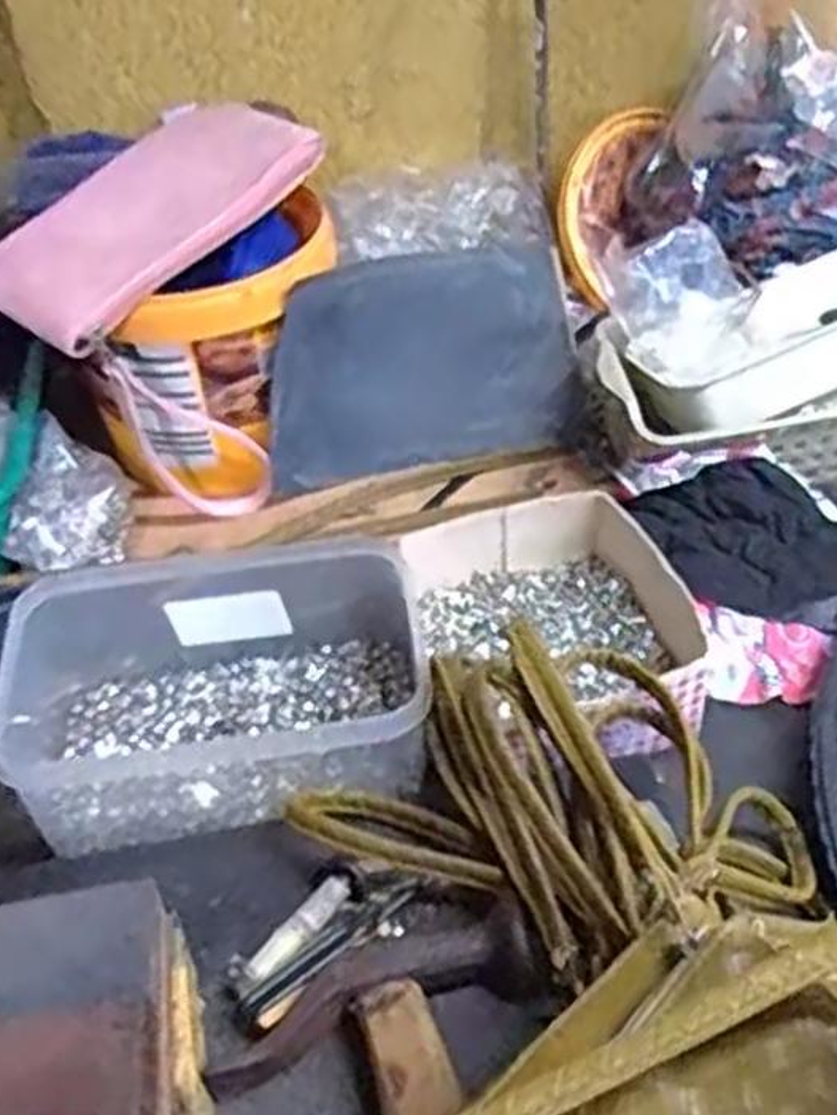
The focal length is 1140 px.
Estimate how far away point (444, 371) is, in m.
0.746
